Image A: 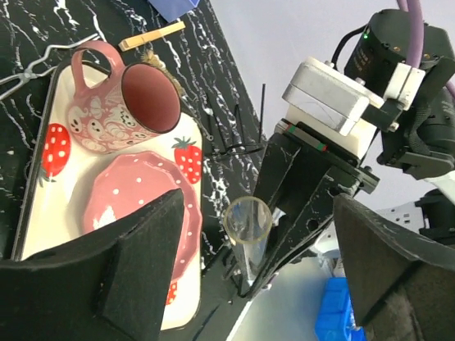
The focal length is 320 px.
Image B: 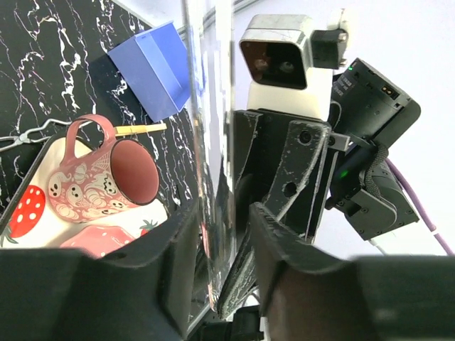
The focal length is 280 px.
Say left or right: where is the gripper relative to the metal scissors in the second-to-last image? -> right
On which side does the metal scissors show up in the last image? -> left
